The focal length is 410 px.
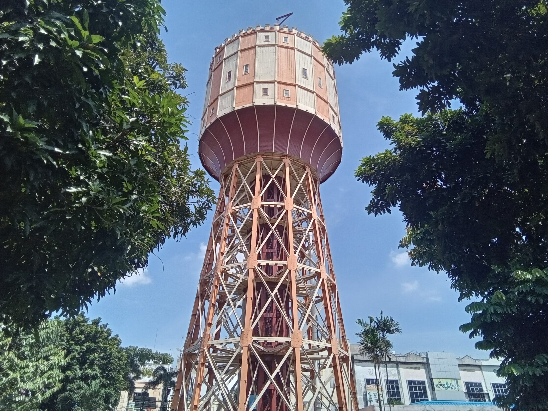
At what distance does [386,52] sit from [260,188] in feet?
33.3

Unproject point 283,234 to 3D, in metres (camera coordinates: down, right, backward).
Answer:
(1.25, 0.42, -17.77)

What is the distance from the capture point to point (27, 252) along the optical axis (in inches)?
249

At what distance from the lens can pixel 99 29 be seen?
6.19m

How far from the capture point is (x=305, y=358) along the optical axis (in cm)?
1497

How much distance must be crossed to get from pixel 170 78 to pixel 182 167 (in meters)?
2.88

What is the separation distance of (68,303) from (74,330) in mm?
24263

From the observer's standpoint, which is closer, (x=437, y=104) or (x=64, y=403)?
(x=437, y=104)

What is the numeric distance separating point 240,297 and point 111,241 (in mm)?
10946

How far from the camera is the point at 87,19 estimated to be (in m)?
5.36

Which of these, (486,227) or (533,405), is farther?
(533,405)

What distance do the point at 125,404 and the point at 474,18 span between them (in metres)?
64.9

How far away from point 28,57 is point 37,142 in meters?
1.13

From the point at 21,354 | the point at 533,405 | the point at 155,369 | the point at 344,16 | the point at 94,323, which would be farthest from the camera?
the point at 155,369

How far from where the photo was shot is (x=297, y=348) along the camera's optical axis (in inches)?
542

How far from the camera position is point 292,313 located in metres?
14.6

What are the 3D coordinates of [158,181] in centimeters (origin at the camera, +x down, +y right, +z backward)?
(-55, -267, -941)

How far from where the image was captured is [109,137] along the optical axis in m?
6.80

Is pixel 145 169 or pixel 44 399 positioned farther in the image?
pixel 44 399

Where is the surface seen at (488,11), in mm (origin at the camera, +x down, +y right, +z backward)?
(-3206, 3534, -6734)

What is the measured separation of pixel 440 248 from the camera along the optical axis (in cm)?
927

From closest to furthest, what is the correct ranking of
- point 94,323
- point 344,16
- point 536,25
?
point 536,25
point 344,16
point 94,323

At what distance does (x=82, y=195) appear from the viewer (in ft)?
19.4
